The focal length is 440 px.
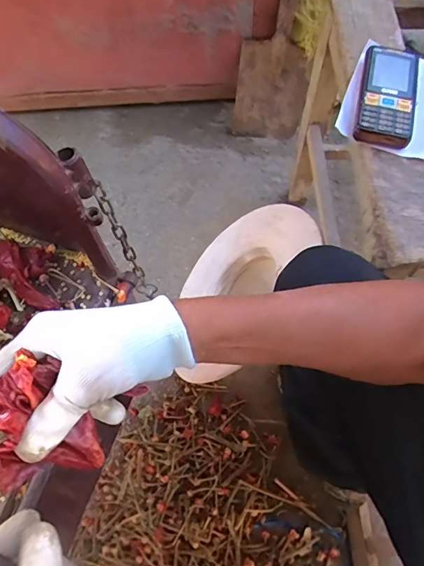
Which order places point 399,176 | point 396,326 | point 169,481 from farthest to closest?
point 169,481 → point 399,176 → point 396,326

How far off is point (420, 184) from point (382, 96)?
10.1cm

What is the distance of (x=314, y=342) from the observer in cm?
32.5

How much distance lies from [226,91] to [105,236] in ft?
1.434

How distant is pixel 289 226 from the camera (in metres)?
0.734

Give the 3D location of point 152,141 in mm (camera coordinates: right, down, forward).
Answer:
(-140, -333, 1027)

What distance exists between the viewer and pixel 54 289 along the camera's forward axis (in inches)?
17.61

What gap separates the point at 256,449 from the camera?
741mm

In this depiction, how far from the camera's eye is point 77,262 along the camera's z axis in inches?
18.02

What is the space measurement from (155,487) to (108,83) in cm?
84.4

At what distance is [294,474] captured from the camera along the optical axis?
2.392ft

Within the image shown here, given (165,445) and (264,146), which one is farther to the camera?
(264,146)

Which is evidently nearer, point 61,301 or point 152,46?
point 61,301

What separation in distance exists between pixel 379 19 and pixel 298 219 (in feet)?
0.968

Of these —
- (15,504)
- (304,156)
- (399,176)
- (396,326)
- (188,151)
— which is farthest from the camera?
(188,151)

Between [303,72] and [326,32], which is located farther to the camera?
[303,72]

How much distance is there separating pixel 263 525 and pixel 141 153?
0.792 meters

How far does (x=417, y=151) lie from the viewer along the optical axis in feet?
1.466

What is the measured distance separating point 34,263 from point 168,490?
441 mm

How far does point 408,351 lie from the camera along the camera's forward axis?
331 mm

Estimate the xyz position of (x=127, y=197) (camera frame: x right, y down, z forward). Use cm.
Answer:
(-18.1, -18.3, 94.2)

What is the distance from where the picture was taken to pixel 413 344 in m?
0.329

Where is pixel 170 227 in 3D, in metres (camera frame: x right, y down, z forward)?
(-0.089, -0.119, 0.939)
